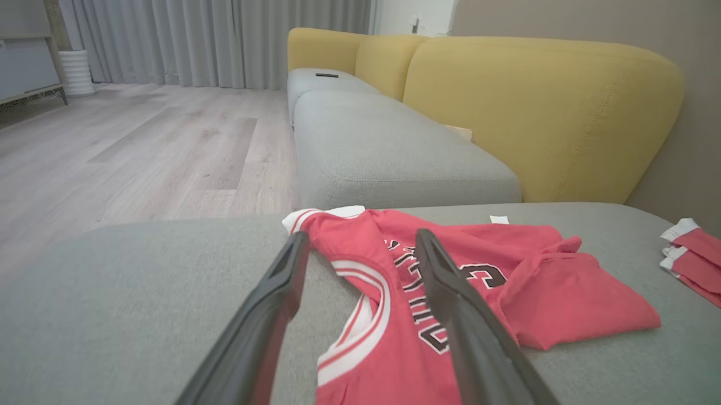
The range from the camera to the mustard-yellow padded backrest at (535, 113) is 0.73 metres.
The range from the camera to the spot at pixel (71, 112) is 1.87 metres.
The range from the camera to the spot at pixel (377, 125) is 0.87 metres.
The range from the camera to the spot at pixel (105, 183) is 1.11 metres.
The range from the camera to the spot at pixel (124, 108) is 2.08 metres.
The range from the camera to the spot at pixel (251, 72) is 3.19 metres.
